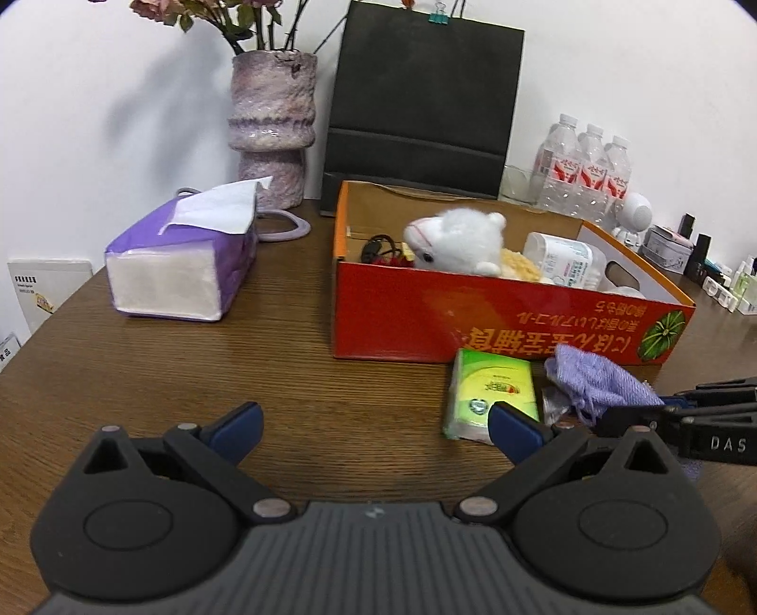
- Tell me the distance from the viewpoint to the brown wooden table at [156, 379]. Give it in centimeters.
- Around 19.8 cm.
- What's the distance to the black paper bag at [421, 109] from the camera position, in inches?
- Maybe 16.7 in.
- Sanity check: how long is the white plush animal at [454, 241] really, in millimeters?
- It's 64 mm long.
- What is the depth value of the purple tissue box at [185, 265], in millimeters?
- Close to 224 mm.
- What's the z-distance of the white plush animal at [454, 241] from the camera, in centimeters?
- It's roughly 20.4 cm from the lens.
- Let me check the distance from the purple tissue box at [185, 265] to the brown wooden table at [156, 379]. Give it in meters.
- roughly 0.082 m
